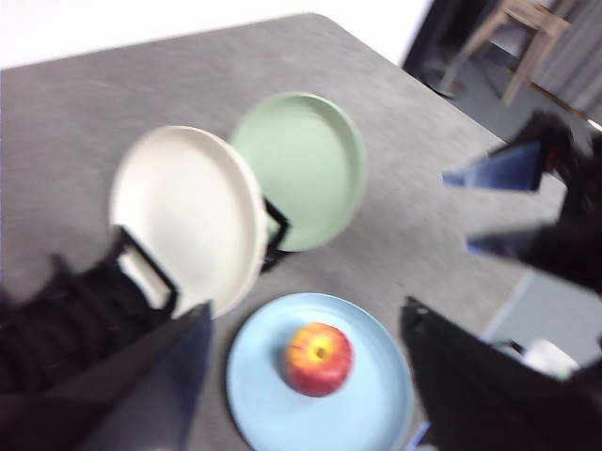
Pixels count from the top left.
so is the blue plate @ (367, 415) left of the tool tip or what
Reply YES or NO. NO
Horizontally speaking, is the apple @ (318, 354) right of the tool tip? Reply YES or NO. YES
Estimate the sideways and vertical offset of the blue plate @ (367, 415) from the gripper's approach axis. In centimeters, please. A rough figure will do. right: 6 cm, then down: 28 cm
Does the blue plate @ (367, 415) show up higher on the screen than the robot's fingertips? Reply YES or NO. NO
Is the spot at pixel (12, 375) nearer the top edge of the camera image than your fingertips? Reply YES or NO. NO
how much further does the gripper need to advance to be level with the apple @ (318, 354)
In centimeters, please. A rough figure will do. 24 cm
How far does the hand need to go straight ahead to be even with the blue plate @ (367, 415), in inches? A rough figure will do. 10 in
